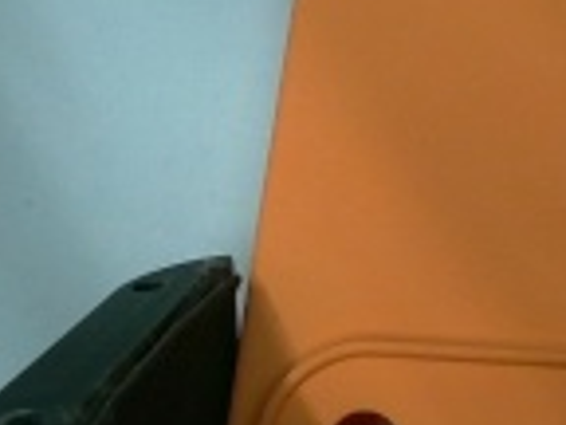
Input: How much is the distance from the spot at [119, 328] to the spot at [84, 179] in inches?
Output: 2.0
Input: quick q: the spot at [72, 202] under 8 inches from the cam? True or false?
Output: True.
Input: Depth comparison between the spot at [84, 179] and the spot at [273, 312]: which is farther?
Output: spot at [84, 179]
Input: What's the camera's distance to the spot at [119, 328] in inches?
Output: 3.1
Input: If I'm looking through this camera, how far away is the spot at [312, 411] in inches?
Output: 3.2
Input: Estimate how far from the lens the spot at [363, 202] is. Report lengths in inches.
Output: 3.5
